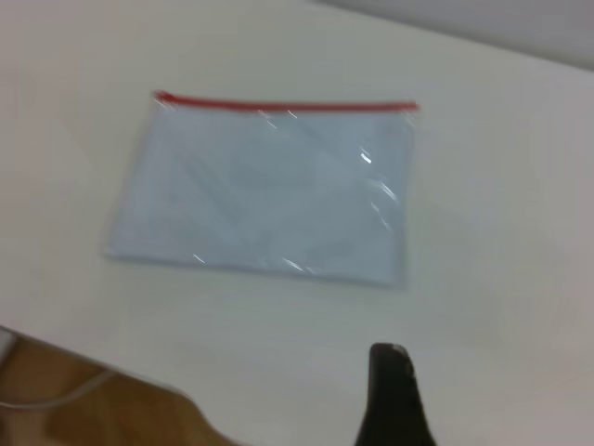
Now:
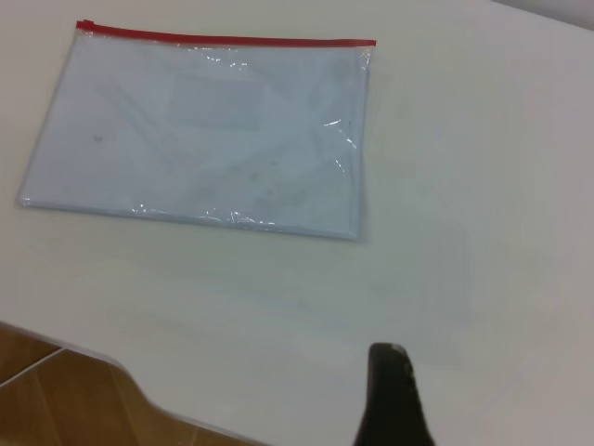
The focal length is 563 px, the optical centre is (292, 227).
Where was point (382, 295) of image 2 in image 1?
[419, 342]
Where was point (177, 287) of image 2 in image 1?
[238, 329]
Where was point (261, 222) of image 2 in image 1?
[311, 272]
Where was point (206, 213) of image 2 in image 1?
[263, 263]
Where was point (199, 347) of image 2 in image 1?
[255, 384]
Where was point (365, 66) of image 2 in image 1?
[408, 127]
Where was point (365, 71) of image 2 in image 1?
[407, 133]
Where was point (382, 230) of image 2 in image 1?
[420, 282]
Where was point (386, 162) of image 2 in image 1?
[425, 218]
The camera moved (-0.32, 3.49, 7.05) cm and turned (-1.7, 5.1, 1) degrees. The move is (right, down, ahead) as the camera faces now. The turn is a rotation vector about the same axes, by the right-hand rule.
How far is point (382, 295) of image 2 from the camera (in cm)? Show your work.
In image 1: (419, 342)
Lens distortion: small
Corrected for the turn = (419, 342) rotated by (1.7, -5.1, -1) degrees = (368, 321)
Parallax in y = 321 - 295 = 26 px
Pixels from centre = 321 - 227 = 94 px
Depth = (focal length · move down - pixels from centre · move ahead) / parallax = (563 · 3.49 - 94 · 7.05) / 26 = (1964.87 - 662.7) / 26 = 1302.17 / 26 = 50.1 cm
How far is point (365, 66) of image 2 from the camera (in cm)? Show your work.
In image 1: (408, 127)
Lens distortion: small
Corrected for the turn = (408, 127) rotated by (1.7, -5.1, -1) degrees = (355, 110)
Parallax in y = 110 - 66 = 44 px
Pixels from centre = 110 - 227 = -117 px
Depth = (focal length · move down - pixels from centre · move ahead) / parallax = (563 · 3.49 - (-117) · 7.05) / 44 = (1964.87 - (-824.85)) / 44 = 2789.72 / 44 = 63.4 cm
